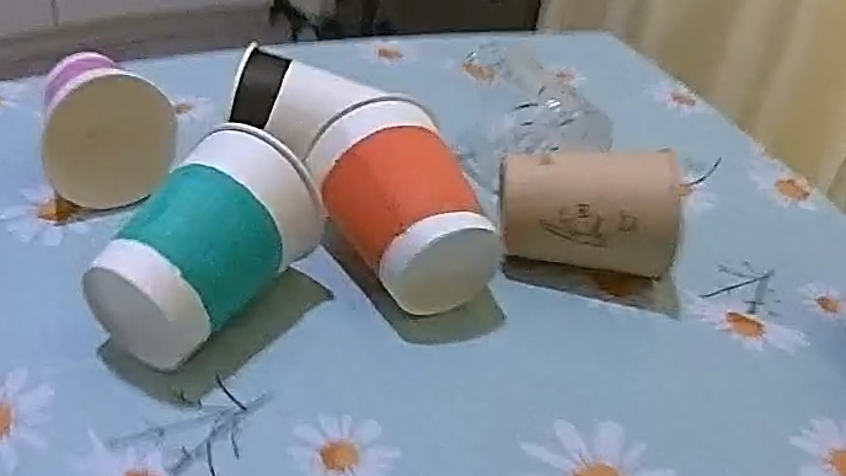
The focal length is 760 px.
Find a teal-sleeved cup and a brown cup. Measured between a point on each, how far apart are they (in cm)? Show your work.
Teal-sleeved cup: pixel (202, 261), depth: about 28.5 cm
Brown cup: pixel (589, 210), depth: about 35.7 cm
Difference in the image plane: about 16.7 cm
Depth difference = 35.7 - 28.5 = 7.2 cm
Straight-line distance = sqrt(difference in the image plane^2 + depth difference^2) = sqrt(16.7^2 + 7.2^2) = 18.2 cm
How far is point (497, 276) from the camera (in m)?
0.384
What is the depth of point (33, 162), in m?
0.404
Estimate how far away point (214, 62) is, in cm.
52.9
